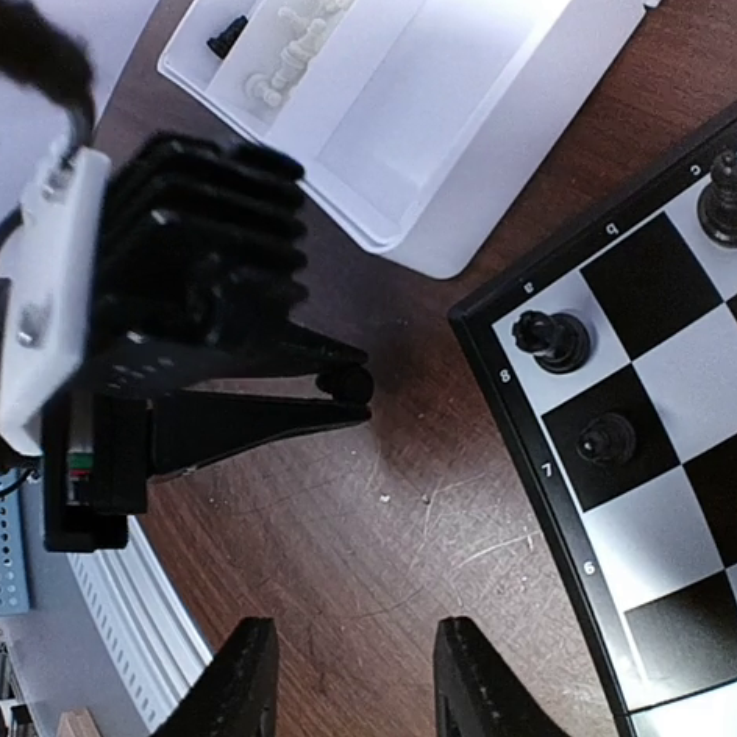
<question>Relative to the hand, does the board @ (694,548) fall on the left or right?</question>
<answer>right</answer>
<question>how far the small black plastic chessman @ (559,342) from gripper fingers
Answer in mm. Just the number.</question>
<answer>93</answer>
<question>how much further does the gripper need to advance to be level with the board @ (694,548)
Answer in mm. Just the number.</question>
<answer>22</answer>
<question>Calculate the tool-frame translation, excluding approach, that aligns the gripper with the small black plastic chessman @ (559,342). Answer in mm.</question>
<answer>56 right, 37 up</answer>
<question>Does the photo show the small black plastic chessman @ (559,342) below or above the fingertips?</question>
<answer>above</answer>
